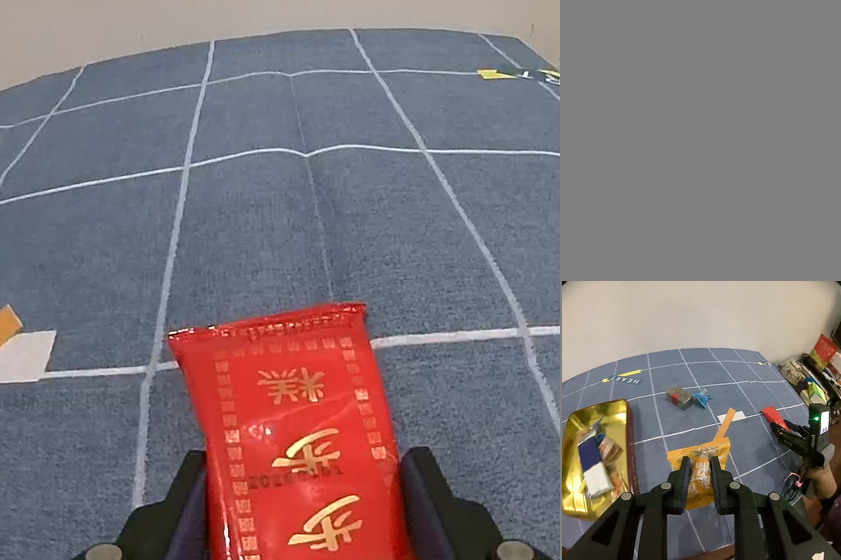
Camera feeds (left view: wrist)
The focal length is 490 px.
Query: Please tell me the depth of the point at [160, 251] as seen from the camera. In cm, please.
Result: 19.7 cm.
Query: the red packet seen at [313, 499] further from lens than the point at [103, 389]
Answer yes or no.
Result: No.
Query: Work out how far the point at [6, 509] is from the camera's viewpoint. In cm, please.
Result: 11.8 cm.
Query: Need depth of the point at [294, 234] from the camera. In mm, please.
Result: 196 mm.
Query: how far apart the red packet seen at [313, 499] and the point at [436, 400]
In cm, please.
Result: 5.2 cm.
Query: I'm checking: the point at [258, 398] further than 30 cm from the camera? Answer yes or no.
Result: No.
